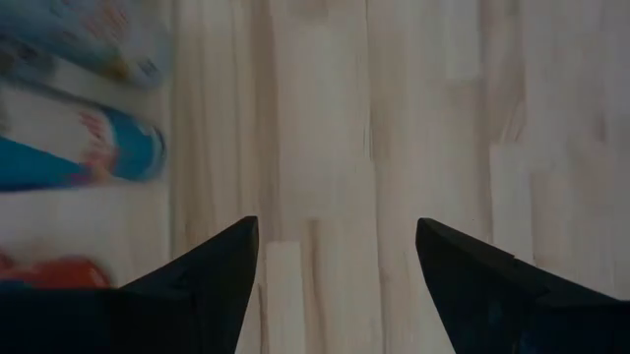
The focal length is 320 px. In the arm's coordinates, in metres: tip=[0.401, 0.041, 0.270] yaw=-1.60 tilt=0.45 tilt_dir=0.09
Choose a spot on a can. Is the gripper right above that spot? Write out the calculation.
Can: pixel (94, 139)
Going straight down, the gripper lands at: (340, 218)
Error right in the picture ≈ -0.153 m
Error up in the picture ≈ 0.055 m
Picture right, in the arm's axes = (cos(yaw), sin(yaw)) = (cos(-1.60), sin(-1.60)) = (-0.029, -1.000)
Picture up, in the arm's axes = (-sin(yaw), cos(yaw)) = (1.000, -0.029)
Move = error right × picture right + error up × picture up = -0.153 × (-0.029, -1.000) + 0.055 × (1.000, -0.029) = (0.059, 0.151) m
Target = tip + move = (0.401, 0.041) + (0.059, 0.151) = (0.460, 0.192) m
Distance to move = √(0.059² + 0.151²) = 0.162 m
Lined up (within 0.02 m)? 0.162 ≥ 0.02, so no
